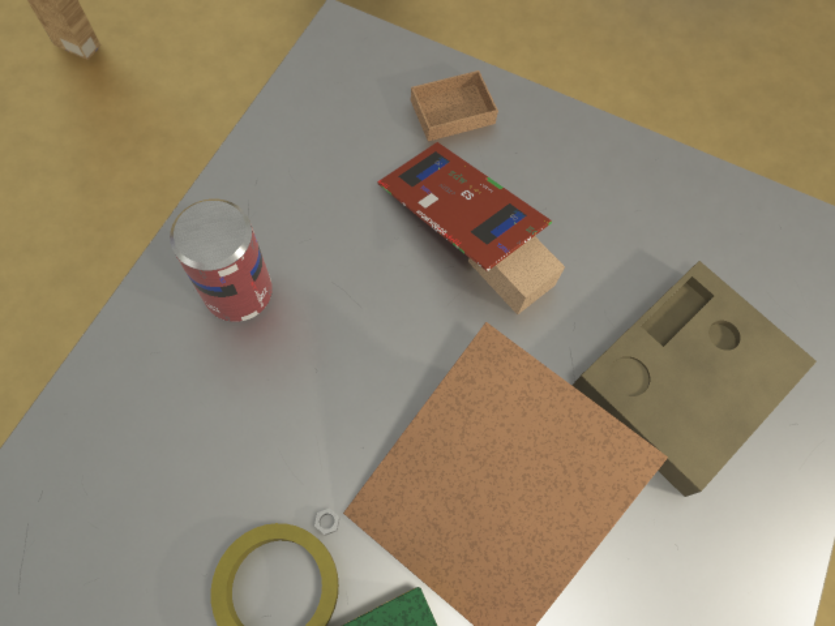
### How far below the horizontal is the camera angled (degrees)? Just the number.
68

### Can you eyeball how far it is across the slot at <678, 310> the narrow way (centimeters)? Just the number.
2.8

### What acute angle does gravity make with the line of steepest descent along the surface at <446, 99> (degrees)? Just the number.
89

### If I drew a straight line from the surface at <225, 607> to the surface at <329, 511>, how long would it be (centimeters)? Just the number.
10.9

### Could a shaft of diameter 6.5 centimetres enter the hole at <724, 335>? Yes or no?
No

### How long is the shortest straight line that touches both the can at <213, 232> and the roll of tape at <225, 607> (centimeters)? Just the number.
19.2

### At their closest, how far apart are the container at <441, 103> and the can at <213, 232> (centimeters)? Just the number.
22.7

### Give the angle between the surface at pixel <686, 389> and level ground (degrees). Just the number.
0

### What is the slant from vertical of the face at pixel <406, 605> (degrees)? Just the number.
90

